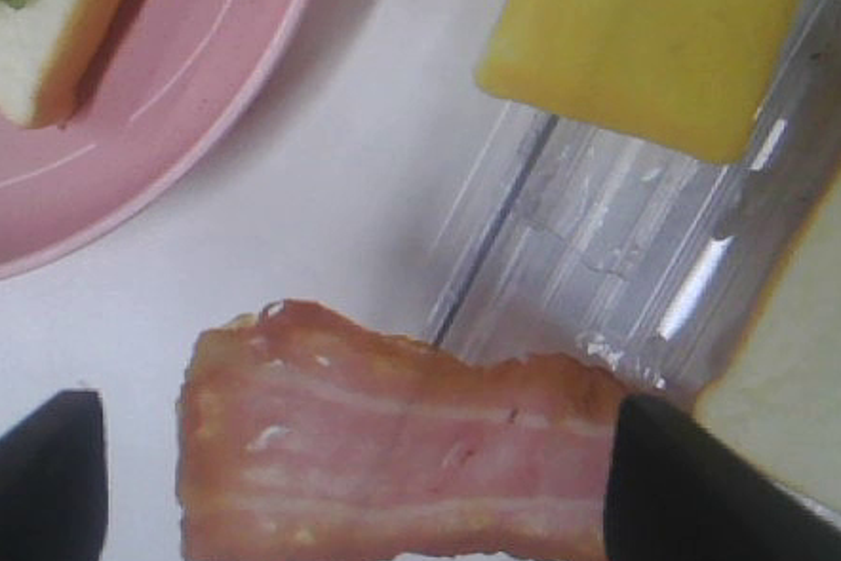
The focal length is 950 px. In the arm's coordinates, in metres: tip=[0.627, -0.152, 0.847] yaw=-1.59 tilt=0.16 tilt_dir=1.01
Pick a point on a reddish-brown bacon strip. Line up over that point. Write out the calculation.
Reddish-brown bacon strip: pixel (343, 445)
Going straight down, the gripper lands at: (389, 336)
Offset right in the picture ~ -0.008 m
Offset up in the picture ~ -0.019 m
Picture right, in the arm's axes = (cos(yaw), sin(yaw)) = (cos(-1.59), sin(-1.59)) = (-0.019, -1.000)
Picture up, in the arm's axes = (-sin(yaw), cos(yaw)) = (1.000, -0.019)
Move = offset right * picture right + offset up * picture up = -0.008 * (-0.019, -1.000) + (-0.019) * (1.000, -0.019) = (-0.019, 0.008) m
Target = tip + move = (0.627, -0.152) + (-0.019, 0.008) = (0.608, -0.144) m
Distance to move = sqrt((-0.019)**2 + 0.008**2) = 0.021 m
Lined up already (within 0.02 m)? 0.021 >= 0.02, so no
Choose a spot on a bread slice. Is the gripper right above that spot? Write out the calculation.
Bread slice: pixel (25, 56)
Going straight down, the gripper lands at: (389, 336)
Offset right in the picture ~ -0.079 m
Offset up in the picture ~ 0.039 m
Picture right, in the arm's axes = (cos(yaw), sin(yaw)) = (cos(-1.59), sin(-1.59)) = (-0.019, -1.000)
Picture up, in the arm's axes = (-sin(yaw), cos(yaw)) = (1.000, -0.019)
Move = offset right * picture right + offset up * picture up = -0.079 * (-0.019, -1.000) + 0.039 * (1.000, -0.019) = (0.041, 0.078) m
Target = tip + move = (0.627, -0.152) + (0.041, 0.078) = (0.668, -0.074) m
Distance to move = sqrt(0.041**2 + 0.078**2) = 0.088 m
Lined up (within 0.02 m)? 0.088 >= 0.02, so no
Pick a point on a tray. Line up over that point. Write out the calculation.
Tray: pixel (621, 251)
Going straight down, the gripper lands at: (389, 336)
Offset right in the picture ~ 0.047 m
Offset up in the picture ~ -0.003 m
Picture right, in the arm's axes = (cos(yaw), sin(yaw)) = (cos(-1.59), sin(-1.59)) = (-0.019, -1.000)
Picture up, in the arm's axes = (-sin(yaw), cos(yaw)) = (1.000, -0.019)
Move = offset right * picture right + offset up * picture up = 0.047 * (-0.019, -1.000) + (-0.003) * (1.000, -0.019) = (-0.004, -0.047) m
Target = tip + move = (0.627, -0.152) + (-0.004, -0.047) = (0.623, -0.199) m
Distance to move = sqrt((-0.004)**2 + (-0.047)**2) = 0.047 m
Lined up already (within 0.02 m)? 0.047 >= 0.02, so no
